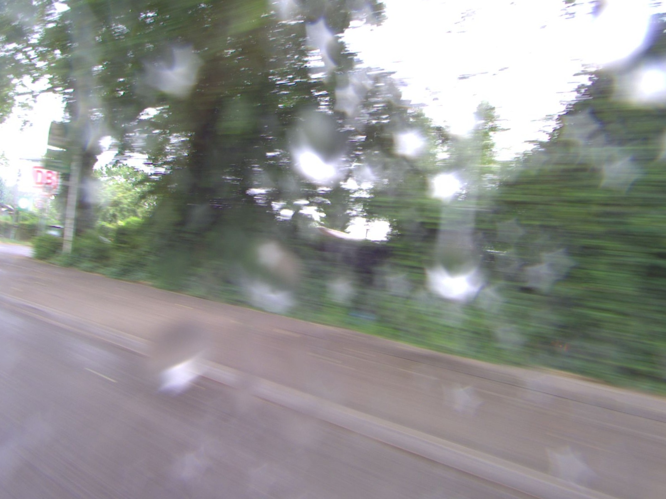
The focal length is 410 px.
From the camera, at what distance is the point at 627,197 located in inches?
251

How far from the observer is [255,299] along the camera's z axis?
33.8ft

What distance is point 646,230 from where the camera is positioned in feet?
20.3

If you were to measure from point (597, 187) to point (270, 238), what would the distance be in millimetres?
7081

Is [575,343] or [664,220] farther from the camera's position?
[575,343]

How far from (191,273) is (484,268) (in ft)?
26.1

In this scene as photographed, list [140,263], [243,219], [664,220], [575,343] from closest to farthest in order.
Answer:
1. [664,220]
2. [575,343]
3. [243,219]
4. [140,263]

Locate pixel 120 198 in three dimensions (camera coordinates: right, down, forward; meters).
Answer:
(-22.59, -5.28, 43.04)

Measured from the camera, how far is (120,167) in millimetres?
9751

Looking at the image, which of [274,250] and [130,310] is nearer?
[130,310]

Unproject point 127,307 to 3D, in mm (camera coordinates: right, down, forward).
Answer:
(-4272, 1163, 8371)

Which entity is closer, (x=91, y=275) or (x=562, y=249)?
(x=562, y=249)

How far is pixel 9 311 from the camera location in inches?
287

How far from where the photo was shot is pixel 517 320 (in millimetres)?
7191

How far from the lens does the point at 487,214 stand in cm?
790

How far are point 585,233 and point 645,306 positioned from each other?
52.5 inches

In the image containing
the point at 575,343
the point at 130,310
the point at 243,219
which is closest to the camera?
the point at 575,343

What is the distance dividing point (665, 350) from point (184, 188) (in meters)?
10.6

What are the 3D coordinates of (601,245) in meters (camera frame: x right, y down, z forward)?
(4.21, -0.06, 6.62)

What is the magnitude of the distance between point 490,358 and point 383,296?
2.57 meters

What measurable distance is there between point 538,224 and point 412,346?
2978 millimetres

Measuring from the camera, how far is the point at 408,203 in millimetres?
8920

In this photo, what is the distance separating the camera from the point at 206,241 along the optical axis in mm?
11491
